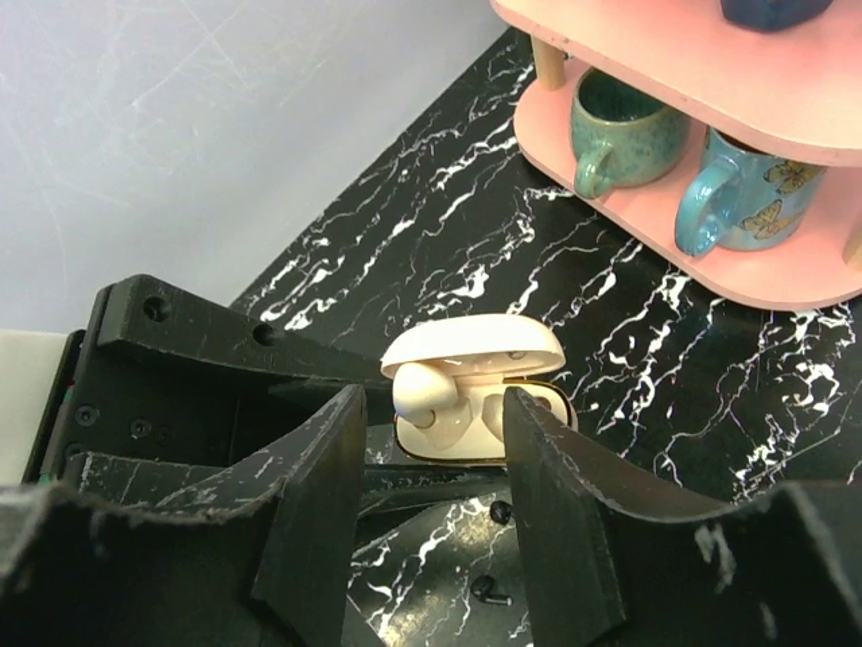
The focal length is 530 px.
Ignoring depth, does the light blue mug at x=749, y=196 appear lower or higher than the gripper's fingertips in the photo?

In the photo, the light blue mug at x=749, y=196 appears higher than the gripper's fingertips.

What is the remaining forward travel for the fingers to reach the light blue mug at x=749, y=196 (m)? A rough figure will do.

In the pointing direction, the distance still to close between the jaws and the light blue mug at x=749, y=196 is 0.24 m.

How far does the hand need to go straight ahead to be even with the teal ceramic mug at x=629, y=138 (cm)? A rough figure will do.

The axial distance from the jaws to the teal ceramic mug at x=629, y=138 is 32 cm.

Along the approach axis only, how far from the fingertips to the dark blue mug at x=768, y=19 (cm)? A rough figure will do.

To be level with the dark blue mug at x=768, y=19, the gripper must still advance 27 cm.

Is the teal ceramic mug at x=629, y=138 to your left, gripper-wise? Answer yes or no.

No.

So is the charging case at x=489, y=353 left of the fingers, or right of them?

Relative to my fingers, the charging case at x=489, y=353 is on my right.

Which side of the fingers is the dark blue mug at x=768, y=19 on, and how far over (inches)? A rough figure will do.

The left/right displacement of the dark blue mug at x=768, y=19 relative to the tool tip is 8 in right.

